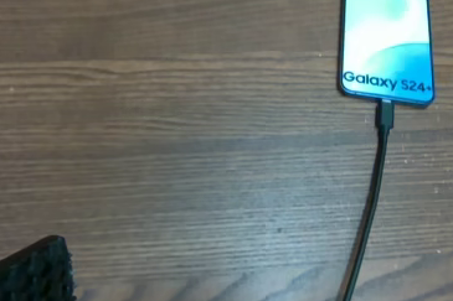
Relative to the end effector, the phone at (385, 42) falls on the right.
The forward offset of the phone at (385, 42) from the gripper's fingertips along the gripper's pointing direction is 25.2 cm.
